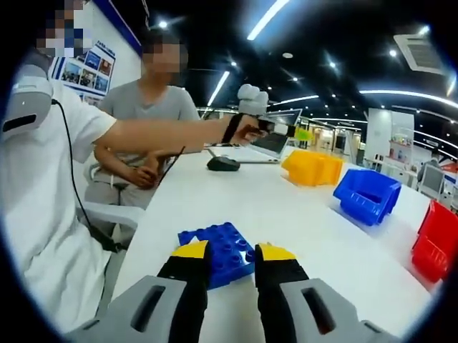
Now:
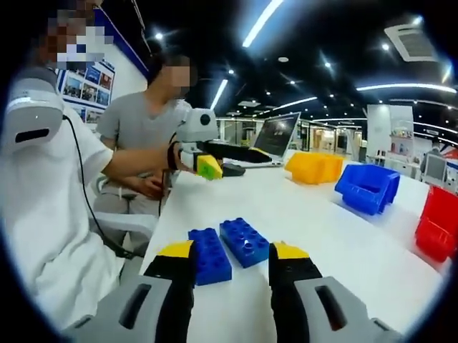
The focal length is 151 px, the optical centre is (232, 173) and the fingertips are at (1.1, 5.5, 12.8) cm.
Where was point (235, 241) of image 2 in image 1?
[221, 251]
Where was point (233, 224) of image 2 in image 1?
[220, 230]
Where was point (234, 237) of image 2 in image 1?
[220, 246]
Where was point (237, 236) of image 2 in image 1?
[223, 246]
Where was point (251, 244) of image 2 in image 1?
[238, 257]
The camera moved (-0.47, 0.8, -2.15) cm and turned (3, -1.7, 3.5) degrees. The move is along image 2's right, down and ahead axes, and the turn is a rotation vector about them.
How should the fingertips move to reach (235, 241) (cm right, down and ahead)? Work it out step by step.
Same point in image 1: (221, 251)
Lens distortion: too large to triangulate
Depth ≈ 14.4 cm
Right of the camera ≈ 0.4 cm
Down from the camera ≈ 7.1 cm
Offset = (right, down, depth) - fingertips = (0.4, 7.1, 14.4) - (1.1, 5.5, 12.8) = (-0.7, 1.6, 1.6) cm
Between the fingers? no
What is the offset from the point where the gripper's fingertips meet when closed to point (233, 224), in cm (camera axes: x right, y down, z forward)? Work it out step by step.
Same point in image 1: (220, 230)
Lens distortion: small
With the camera's turn undone = (220, 230) rotated by (-3, 1.7, -3.5) degrees = (228, 240)
Disparity in y = 240 - 224 = 16 px
Pixels from centre = 240 - 173 = 67 px
Depth = (focal length · move down - pixels from centre · move ahead) / disparity = (151 · 0.8 - 67 · (-2.15)) / 16 = (120.8 - (-144.05)) / 16 = 264.85 / 16 = 16.6 cm
Right of the camera ≈ 0.2 cm
Down from the camera ≈ 5.9 cm
Offset = (right, down, depth) - fingertips = (0.2, 5.9, 16.6) - (1.1, 5.5, 12.8) = (-0.9, 0.4, 3.8) cm
Between the fingers? no
